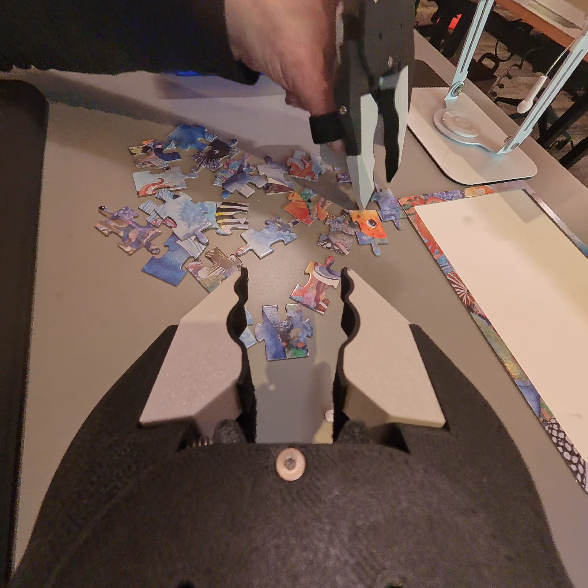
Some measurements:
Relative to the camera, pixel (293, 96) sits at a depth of 239mm.
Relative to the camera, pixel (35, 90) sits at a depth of 274mm.
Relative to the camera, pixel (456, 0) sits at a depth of 1664mm.
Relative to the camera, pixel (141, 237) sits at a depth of 225mm.
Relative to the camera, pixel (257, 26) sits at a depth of 190mm.
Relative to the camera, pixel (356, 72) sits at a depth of 179mm.
